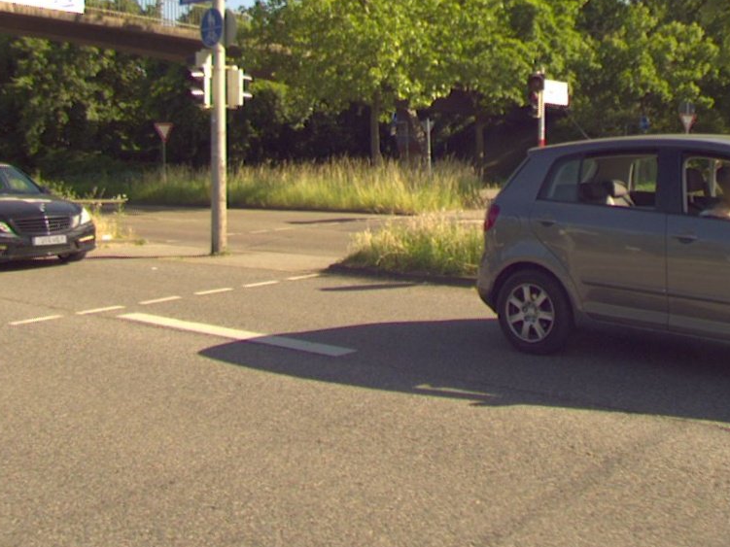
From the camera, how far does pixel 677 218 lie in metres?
6.37

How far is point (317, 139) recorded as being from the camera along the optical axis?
48.0 m

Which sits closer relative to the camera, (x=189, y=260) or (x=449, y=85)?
(x=189, y=260)

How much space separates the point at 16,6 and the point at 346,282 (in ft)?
68.7

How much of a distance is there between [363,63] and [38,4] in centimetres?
1000

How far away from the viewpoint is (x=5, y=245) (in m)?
13.3

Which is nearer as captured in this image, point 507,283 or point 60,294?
point 507,283

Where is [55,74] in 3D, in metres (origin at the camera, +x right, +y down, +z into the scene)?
(-16.46, -10.36, 51.81)

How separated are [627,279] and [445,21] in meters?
22.4

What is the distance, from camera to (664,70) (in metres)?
42.2

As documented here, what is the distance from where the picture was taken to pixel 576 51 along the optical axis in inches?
1632

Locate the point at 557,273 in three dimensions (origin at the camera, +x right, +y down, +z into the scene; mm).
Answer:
(1365, -4, 6839)

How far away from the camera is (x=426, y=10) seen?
2701cm

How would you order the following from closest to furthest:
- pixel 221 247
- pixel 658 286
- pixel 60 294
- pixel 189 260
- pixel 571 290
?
pixel 658 286 < pixel 571 290 < pixel 60 294 < pixel 189 260 < pixel 221 247

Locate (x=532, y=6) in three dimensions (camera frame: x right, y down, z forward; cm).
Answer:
(693, -1064, 3871)

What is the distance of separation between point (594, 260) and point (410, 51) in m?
22.8

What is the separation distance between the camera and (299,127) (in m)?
48.5

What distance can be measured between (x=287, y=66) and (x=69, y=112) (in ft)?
90.9

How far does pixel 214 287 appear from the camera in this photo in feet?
37.2

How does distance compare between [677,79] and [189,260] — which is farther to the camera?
[677,79]

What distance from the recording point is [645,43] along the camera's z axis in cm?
4153

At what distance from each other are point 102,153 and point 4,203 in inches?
1678

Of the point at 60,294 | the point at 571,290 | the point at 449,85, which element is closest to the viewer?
the point at 571,290
